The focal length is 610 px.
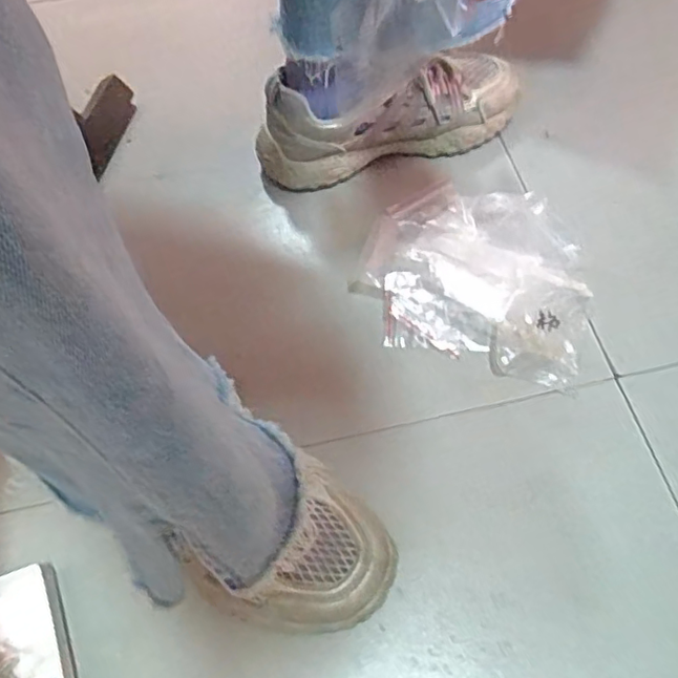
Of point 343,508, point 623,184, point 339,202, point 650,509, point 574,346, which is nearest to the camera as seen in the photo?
point 343,508

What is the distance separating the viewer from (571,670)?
378mm

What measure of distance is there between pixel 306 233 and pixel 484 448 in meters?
0.240

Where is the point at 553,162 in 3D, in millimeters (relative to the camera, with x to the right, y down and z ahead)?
(210, -173, 603)

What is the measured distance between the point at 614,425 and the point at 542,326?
89 millimetres

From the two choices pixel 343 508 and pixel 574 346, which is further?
pixel 574 346

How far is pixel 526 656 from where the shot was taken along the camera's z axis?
38.2cm

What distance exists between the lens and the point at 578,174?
609 millimetres

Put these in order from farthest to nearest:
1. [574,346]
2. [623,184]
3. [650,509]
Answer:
1. [623,184]
2. [574,346]
3. [650,509]

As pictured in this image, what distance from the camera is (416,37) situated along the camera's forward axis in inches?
18.04

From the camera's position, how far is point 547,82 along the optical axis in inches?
24.36

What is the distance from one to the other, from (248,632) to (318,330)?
23.9cm

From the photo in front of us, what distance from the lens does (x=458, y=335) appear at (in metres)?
0.479

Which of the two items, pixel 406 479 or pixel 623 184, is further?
pixel 623 184

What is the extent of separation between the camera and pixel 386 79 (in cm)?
49.0

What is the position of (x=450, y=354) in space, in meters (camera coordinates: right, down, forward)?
(0.087, 0.012, 0.478)

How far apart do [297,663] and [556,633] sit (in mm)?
164

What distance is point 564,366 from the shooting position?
1.525 feet

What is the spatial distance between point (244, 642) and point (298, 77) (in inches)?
16.40

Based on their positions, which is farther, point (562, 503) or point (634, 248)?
point (634, 248)

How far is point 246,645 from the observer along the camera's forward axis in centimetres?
38.7

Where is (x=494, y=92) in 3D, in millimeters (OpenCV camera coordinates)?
(139, -220, 550)

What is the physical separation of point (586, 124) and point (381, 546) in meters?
0.498
